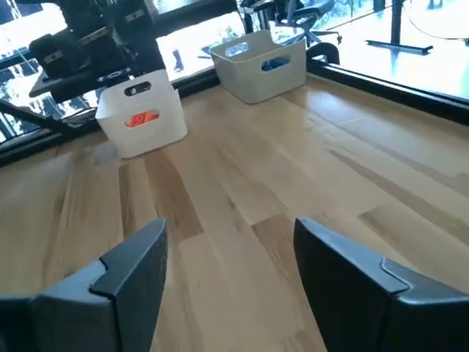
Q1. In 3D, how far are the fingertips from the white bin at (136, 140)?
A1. 42.8 cm

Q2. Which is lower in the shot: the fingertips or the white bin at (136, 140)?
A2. the fingertips

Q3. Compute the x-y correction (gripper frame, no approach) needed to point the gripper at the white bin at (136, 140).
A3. 12.1 cm to the left, 7.0 cm down

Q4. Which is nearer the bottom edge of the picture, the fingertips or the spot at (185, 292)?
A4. the spot at (185, 292)

